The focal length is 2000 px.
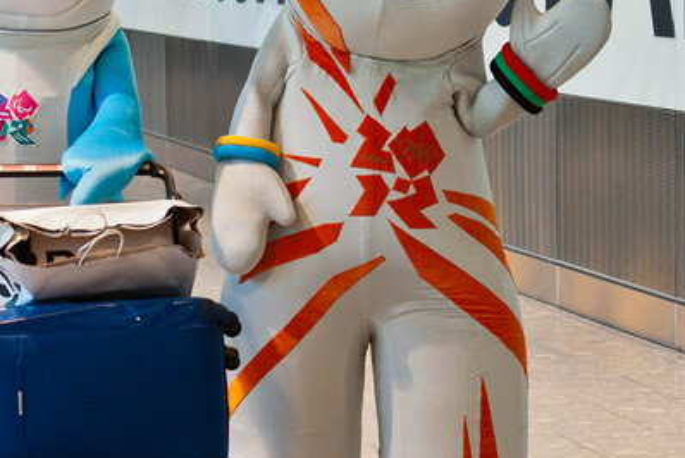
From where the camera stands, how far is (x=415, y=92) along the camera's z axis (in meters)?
5.37

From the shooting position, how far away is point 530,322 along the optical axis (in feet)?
29.0

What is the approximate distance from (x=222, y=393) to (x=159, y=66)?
11.0 m

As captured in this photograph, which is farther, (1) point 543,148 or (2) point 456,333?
(1) point 543,148

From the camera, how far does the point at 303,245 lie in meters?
5.32

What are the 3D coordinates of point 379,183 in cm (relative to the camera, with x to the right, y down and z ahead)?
(10, -12, 531)

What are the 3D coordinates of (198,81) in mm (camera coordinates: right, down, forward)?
(-1034, -1060, 14461)

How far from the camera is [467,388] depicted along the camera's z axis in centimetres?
530

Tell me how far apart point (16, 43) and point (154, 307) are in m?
1.15

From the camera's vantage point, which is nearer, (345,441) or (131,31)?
(345,441)

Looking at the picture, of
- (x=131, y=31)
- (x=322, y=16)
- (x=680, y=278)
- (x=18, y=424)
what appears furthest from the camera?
(x=131, y=31)

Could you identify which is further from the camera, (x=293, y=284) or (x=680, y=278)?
(x=680, y=278)

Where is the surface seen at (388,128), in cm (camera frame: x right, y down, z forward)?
(12, -27, 532)

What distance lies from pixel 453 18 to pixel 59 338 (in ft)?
4.75

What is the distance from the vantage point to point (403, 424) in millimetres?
5351

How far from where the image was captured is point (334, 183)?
5.32 metres

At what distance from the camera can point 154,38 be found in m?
15.6

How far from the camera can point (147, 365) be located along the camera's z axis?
15.0 feet

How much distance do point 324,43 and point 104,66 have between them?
62 centimetres

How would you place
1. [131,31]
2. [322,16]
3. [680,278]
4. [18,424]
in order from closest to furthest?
[18,424], [322,16], [680,278], [131,31]

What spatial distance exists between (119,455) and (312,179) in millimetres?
1084

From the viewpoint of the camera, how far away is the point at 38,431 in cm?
454

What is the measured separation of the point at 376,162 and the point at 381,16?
39cm
